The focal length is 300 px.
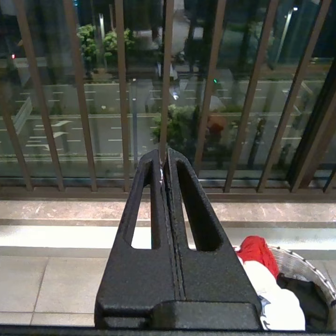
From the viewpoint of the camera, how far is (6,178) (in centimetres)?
113.8

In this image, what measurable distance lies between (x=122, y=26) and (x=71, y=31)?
5.28 inches

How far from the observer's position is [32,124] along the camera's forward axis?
0.968 meters

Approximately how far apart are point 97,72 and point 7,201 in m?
0.669

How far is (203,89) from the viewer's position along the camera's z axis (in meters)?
0.919

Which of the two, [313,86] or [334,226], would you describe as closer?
[313,86]

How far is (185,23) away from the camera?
30.81 inches

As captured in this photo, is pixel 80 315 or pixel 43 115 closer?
pixel 43 115

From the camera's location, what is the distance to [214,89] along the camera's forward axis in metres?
0.925

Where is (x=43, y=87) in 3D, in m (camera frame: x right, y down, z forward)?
(-0.376, -0.243, 0.875)

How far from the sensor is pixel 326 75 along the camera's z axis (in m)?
0.936

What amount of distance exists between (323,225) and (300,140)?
34.7 cm

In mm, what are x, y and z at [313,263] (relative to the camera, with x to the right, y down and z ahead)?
(615, 411, 1356)

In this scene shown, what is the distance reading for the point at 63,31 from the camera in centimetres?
76.8

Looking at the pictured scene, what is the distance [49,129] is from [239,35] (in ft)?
2.093

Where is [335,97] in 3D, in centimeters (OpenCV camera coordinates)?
(49.6, -21.2, 96.0)

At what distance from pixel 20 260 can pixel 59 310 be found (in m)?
0.299

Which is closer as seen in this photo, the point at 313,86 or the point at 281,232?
the point at 313,86

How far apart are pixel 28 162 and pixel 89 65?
1.561ft

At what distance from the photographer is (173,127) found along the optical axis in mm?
1012

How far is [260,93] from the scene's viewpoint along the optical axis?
0.950 m
